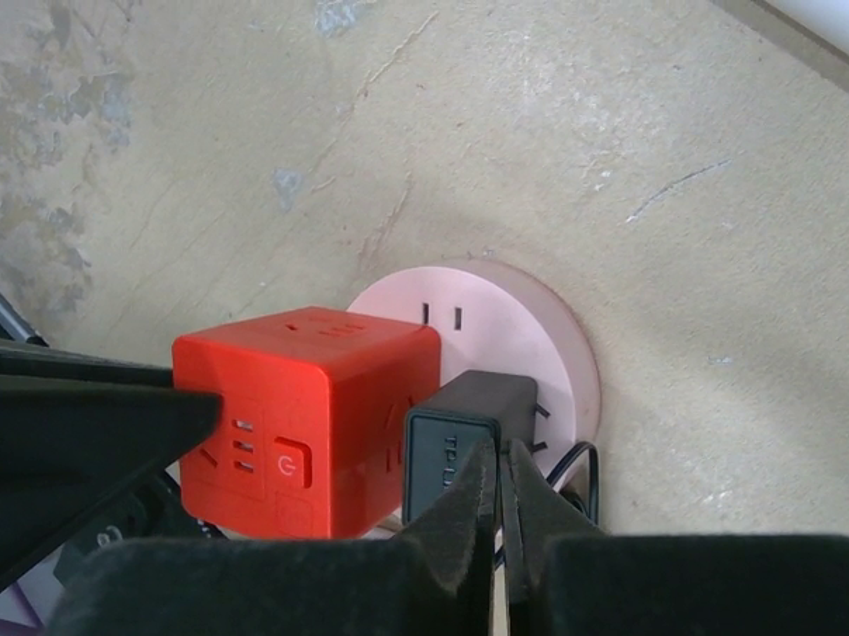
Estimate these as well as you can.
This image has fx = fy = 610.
(1) Suppose a light puff of air blows the black plug seen at (457, 421) slightly toward the camera's right. Do the black plug seen at (457, 421) and the red cube seen at (302, 414) end up further apart or closer together?
Solution: further apart
(2) Which word, left or right, makes 'the red cube seen at (302, 414) is not to the ___ of the gripper' false from the camera's view?
Solution: left
